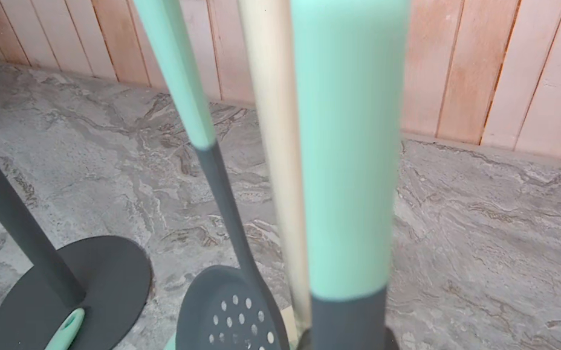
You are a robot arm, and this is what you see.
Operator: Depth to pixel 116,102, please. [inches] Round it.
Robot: Pixel 116,102 sits about 28in away.
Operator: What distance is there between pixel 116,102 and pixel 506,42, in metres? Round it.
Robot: ~0.61m
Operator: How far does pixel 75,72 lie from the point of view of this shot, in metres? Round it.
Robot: 0.82m from the camera.
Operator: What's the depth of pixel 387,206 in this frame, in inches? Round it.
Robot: Roughly 2in.
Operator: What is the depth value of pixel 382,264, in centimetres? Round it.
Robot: Maybe 6cm.
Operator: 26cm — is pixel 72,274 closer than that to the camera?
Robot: no
